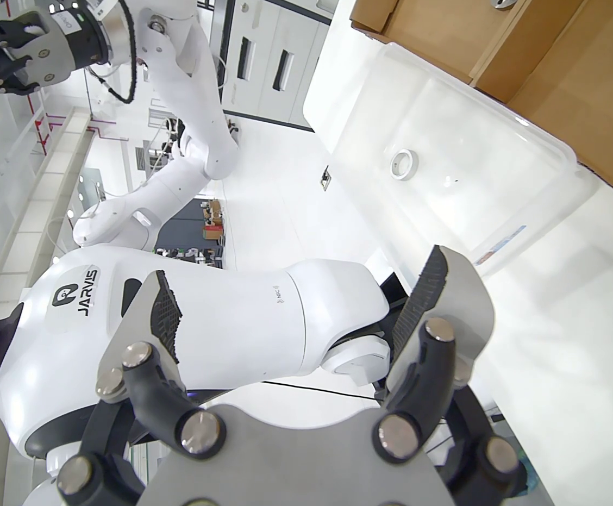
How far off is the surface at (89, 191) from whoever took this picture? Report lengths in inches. About 193.6 in
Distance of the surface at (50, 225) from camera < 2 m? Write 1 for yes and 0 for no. 0
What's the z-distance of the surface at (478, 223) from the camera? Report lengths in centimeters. About 33.4 cm
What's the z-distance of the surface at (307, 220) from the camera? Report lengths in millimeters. About 2220 mm
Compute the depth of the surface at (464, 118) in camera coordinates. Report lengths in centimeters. About 34.7 cm
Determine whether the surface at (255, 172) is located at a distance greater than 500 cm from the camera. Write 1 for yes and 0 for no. 0
